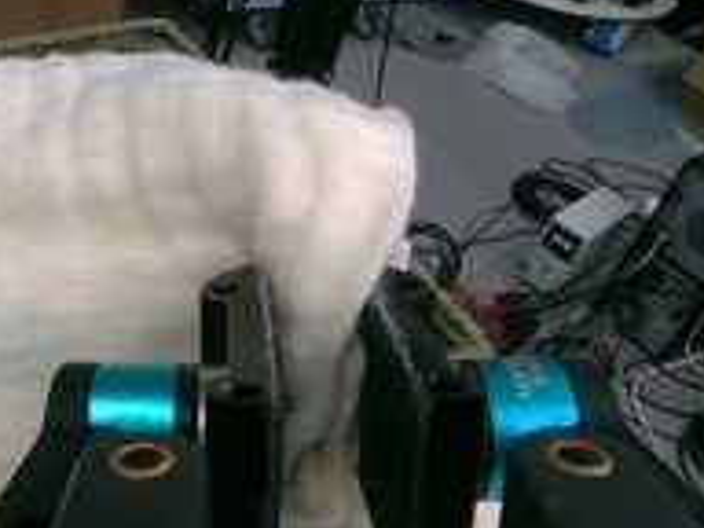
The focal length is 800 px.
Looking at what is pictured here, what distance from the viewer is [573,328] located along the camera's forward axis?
1.544 meters

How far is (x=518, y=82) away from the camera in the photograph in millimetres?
2323

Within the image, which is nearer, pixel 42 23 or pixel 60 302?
pixel 60 302

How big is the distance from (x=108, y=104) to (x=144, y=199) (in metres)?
0.023

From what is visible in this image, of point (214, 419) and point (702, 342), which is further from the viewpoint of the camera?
point (702, 342)

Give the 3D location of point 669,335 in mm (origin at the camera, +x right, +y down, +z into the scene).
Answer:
(563, 132, 1541)

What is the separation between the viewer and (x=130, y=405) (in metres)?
0.077

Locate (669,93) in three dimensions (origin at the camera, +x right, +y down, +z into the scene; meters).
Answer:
(0.926, -0.503, 2.571)

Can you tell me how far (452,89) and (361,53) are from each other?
27.1cm

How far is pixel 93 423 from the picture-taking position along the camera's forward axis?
76mm

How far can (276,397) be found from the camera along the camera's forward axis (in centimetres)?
7.9

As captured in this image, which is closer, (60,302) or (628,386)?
(60,302)

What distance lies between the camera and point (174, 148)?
0.128 metres

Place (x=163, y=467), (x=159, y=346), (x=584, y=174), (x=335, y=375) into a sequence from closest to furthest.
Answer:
(x=163, y=467), (x=335, y=375), (x=159, y=346), (x=584, y=174)

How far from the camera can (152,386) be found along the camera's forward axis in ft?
0.260

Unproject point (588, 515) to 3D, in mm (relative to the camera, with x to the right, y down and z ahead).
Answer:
(18, 19, 64)

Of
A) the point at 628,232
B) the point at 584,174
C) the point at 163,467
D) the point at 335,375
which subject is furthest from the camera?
the point at 584,174

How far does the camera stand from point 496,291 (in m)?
1.631

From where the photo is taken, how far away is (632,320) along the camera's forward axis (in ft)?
5.209

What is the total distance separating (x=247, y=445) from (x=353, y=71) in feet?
7.135

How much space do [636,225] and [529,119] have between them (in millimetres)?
660

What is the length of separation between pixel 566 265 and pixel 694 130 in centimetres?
108.9

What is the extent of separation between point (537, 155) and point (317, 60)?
0.918 m
